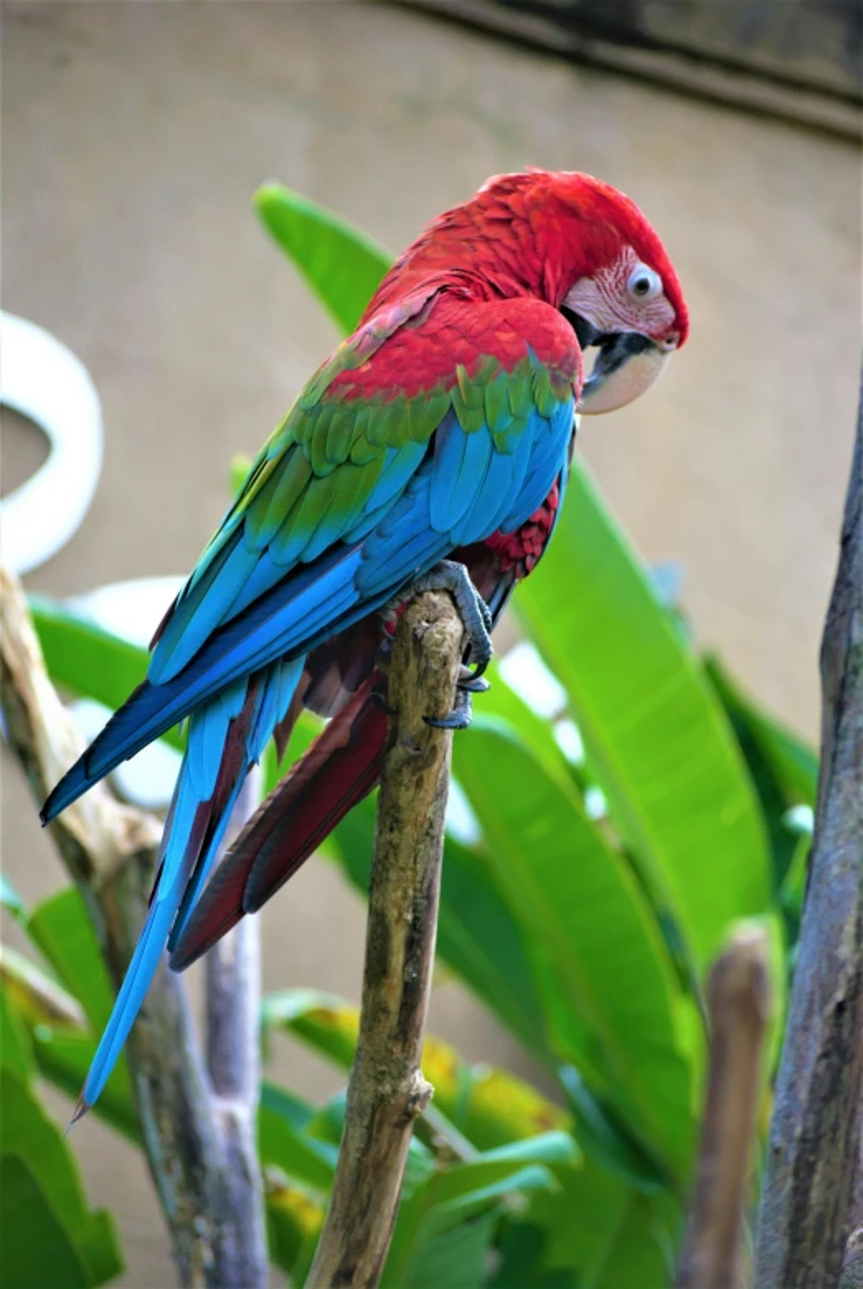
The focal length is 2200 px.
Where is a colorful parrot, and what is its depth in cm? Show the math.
Position in the image: (378, 533)
Opposite edges: (81, 1108), (603, 184)
Span in pixels = √((603 − 81)² + (1108 − 184)²) = 1061 px
Actual span ≈ 74.0 cm
Depth = focal length × actual span / span in pixels = 2200 × 74.0 / 1061 = 153.4 cm
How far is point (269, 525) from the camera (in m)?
1.51
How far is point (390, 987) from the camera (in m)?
1.39
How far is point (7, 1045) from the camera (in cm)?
206.9
